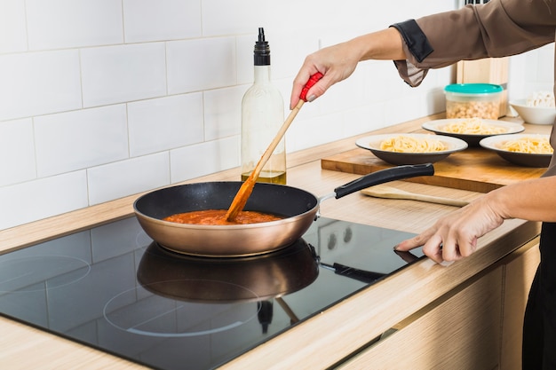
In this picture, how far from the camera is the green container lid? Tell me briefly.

Estimated at 2.80 meters.

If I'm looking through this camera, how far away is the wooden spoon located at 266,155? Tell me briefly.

1.90 meters, roughly.

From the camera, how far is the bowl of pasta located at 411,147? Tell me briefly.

Estimated at 2.33 meters.

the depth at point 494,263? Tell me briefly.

Approximately 1.96 meters.

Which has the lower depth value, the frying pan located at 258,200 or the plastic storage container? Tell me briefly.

It looks like the frying pan is nearer.

